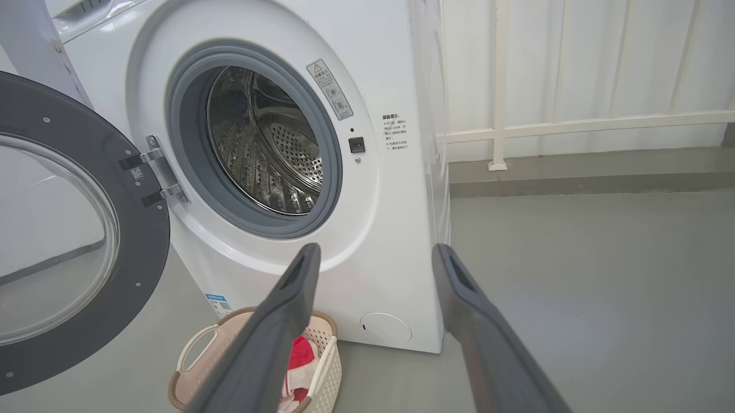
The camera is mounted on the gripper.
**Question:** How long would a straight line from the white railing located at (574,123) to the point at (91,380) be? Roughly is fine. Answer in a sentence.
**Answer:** The distance from the white railing located at (574,123) to the point at (91,380) is 1.66 m.

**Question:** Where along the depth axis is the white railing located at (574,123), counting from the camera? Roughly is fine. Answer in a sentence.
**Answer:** The camera's distance to the white railing located at (574,123) comes out to 0.99 m.

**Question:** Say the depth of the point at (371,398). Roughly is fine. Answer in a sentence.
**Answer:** The camera is separated from the point at (371,398) by 0.52 m.

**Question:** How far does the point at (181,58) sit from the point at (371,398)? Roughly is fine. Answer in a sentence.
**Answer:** The vector from the point at (371,398) to the point at (181,58) has a length of 0.66 m.

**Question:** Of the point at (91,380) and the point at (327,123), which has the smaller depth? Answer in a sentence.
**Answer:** Weighing the point at (91,380) against the point at (327,123) for camera distance, the nearer is the point at (327,123).

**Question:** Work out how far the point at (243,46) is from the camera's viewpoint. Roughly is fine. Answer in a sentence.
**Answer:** The distance from the camera to the point at (243,46) is 0.37 m.

